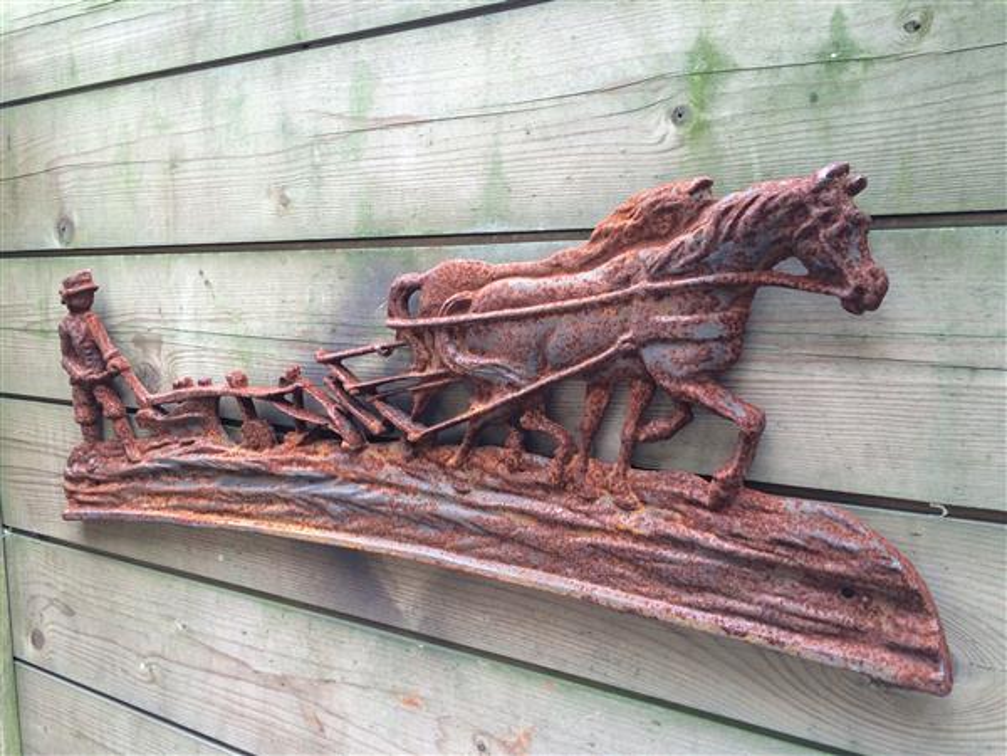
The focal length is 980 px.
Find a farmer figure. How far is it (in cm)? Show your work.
Location: (93, 365)
Opposite edges: (71, 276), (131, 461)
Size in pixels = sqrt((131 - 71)**2 + (461 - 276)**2) = 194 px
Actual size ~ 16.3 cm
Depth = focal length * actual size / size in pixels = 980 * 16.3 / 194 = 82.3 cm
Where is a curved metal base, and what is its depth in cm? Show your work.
Location: (561, 543)
Opposite edges: (71, 456), (937, 617)
Size in pixels = sqrt((937 - 71)**2 + (617 - 456)**2) = 881 px
Actual size ~ 54.9 cm
Depth = focal length * actual size / size in pixels = 980 * 54.9 / 881 = 61.1 cm
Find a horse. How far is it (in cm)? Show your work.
Location: (668, 308)
Opposite edges: (467, 378), (866, 237)
Size in pixels = sqrt((866 - 467)**2 + (378 - 237)**2) = 423 px
Actual size ~ 25.0 cm
Depth = focal length * actual size / size in pixels = 980 * 25.0 / 423 = 57.9 cm
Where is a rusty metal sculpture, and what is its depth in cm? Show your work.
Location: (531, 499)
Opposite edges: (74, 412), (907, 560)
Size in pixels = sqrt((907 - 74)**2 + (560 - 412)**2) = 846 px
Actual size ~ 52.9 cm
Depth = focal length * actual size / size in pixels = 980 * 52.9 / 846 = 61.3 cm
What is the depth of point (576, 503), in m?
0.62
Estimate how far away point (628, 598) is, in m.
0.60
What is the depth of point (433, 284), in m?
0.66
